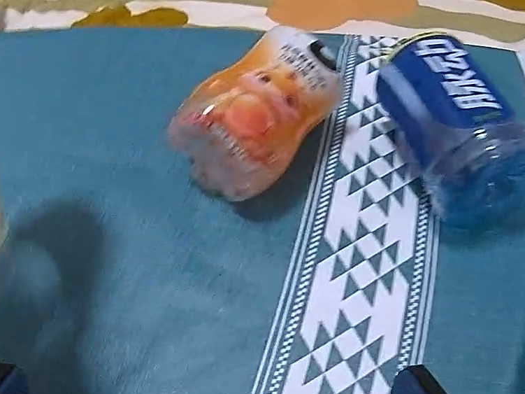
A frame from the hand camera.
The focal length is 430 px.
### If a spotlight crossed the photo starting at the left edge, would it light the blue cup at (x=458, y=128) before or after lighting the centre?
after

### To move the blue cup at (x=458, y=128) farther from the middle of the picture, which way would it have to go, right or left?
right

